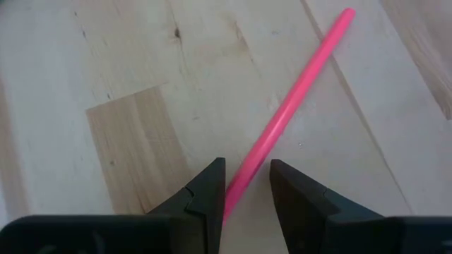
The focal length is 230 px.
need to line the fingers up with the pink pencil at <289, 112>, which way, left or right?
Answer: Right.
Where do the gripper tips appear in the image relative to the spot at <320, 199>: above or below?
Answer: Above.
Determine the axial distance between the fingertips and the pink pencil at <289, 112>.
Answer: 0.5 centimetres.
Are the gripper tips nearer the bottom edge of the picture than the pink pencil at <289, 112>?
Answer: Yes.
